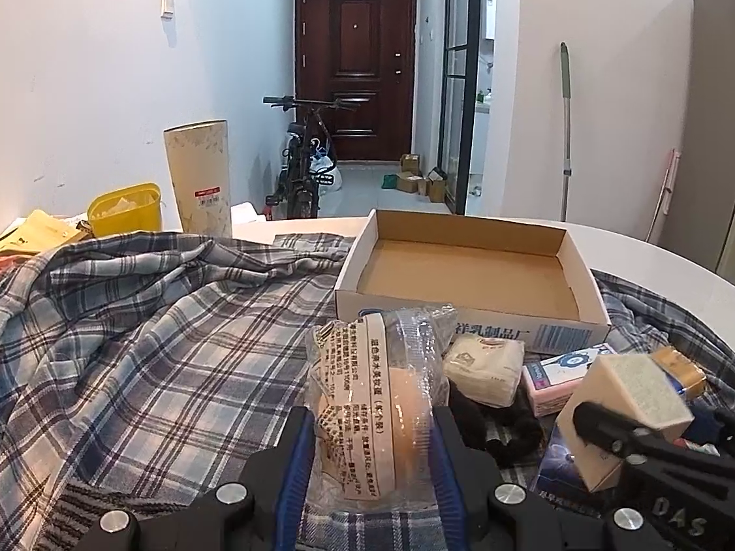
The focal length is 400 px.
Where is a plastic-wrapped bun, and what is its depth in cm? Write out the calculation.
Pixel: (375, 369)
Opposite edges: (380, 509), (382, 314)
Size in pixels = √((382 - 380)² + (509 - 314)²) = 195 px
True size ≈ 6.1 cm
Distance from the camera = focal length · true size / size in pixels = 400 · 6.1 / 195 = 12.5 cm
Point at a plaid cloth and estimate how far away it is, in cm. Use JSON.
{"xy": [136, 367], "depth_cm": 27.8}
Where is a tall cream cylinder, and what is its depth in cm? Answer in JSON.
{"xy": [198, 149], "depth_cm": 41.2}
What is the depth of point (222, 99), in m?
1.625
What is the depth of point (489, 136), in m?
1.664
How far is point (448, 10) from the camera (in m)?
2.390
